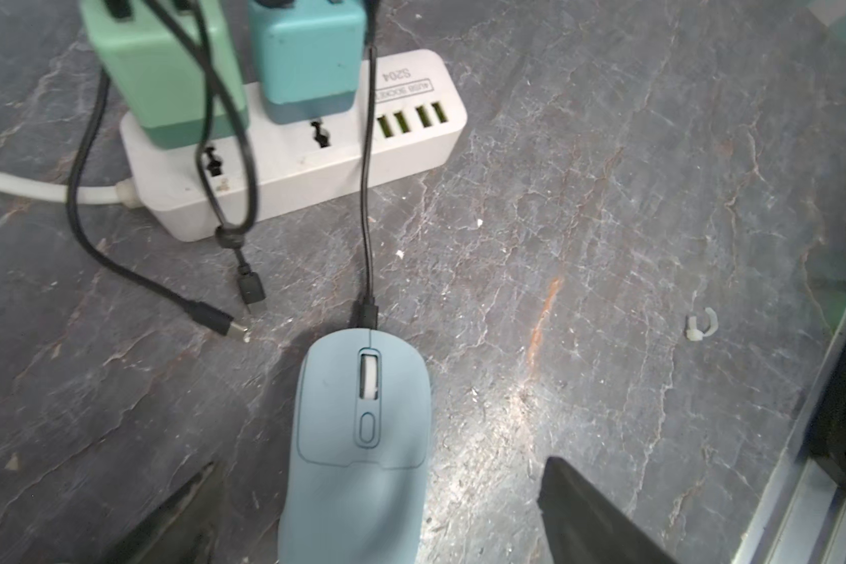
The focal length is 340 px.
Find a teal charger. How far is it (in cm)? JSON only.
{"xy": [307, 52], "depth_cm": 12.4}
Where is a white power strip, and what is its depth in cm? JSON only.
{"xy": [292, 157], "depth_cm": 15.2}
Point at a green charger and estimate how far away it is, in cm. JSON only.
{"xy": [155, 68], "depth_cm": 11.0}
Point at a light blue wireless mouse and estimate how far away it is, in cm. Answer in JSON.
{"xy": [359, 445], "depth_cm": 13.2}
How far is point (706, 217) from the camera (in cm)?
23.2
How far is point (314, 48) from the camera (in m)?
0.124
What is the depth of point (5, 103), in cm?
16.3
